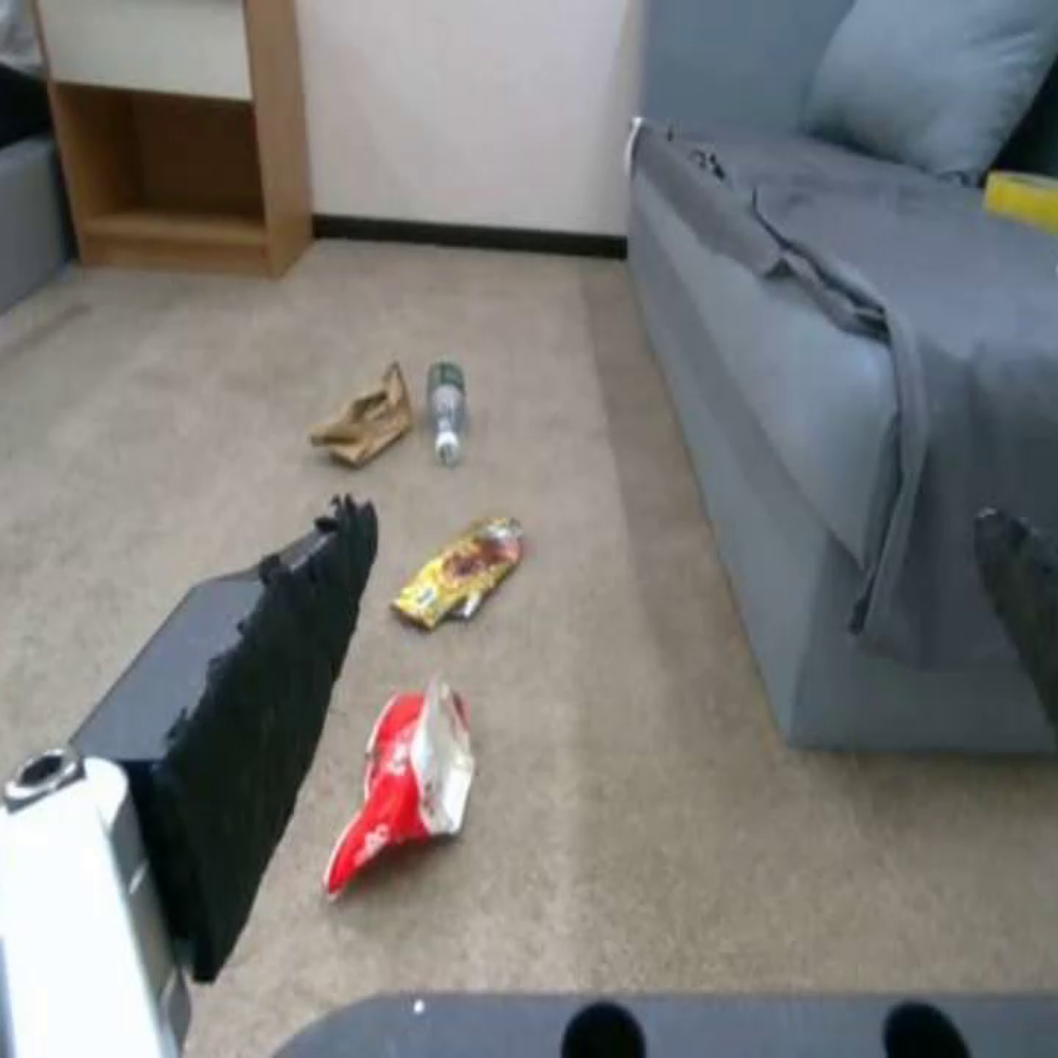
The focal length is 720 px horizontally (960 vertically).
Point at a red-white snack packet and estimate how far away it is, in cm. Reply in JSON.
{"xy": [406, 788], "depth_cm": 52.0}
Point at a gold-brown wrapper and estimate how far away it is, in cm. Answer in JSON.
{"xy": [463, 569], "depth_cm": 80.4}
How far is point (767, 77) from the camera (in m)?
1.655
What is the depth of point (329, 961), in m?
0.483
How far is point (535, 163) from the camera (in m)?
1.850
